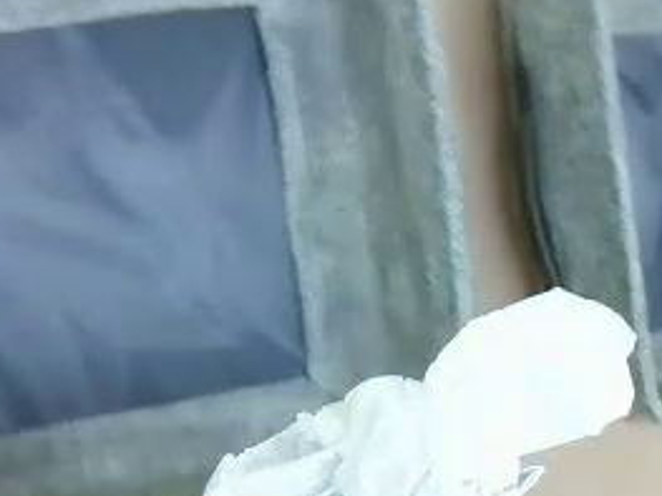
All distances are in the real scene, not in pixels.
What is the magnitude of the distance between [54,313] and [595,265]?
0.231 meters

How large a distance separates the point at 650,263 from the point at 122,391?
0.275 meters

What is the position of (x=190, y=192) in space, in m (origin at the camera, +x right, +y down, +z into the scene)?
(-0.059, -0.024, 0.381)

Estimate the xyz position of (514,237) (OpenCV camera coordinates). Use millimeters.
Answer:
(89, -6, 437)

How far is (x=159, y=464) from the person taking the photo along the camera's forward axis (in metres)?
0.361

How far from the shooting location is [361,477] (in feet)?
0.441

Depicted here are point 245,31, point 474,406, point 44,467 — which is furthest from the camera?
point 245,31

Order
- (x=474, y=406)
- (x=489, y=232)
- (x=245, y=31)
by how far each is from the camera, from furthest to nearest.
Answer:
(x=489, y=232), (x=245, y=31), (x=474, y=406)

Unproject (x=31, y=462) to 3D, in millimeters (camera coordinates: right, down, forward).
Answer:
(-123, 85, 353)

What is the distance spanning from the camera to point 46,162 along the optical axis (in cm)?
36.1

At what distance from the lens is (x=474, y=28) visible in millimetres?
433

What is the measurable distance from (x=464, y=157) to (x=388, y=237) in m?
0.078

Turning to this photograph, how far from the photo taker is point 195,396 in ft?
1.244

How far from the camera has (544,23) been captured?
1.287 ft

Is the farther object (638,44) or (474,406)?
(638,44)

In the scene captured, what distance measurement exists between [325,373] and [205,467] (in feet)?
0.221

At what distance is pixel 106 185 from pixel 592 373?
0.273 meters

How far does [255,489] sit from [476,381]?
39 millimetres

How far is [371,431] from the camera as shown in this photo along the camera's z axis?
13.8 cm

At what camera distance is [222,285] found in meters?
0.385

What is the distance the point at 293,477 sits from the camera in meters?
0.140

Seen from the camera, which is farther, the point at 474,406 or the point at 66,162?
the point at 66,162

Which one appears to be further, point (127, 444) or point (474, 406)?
point (127, 444)
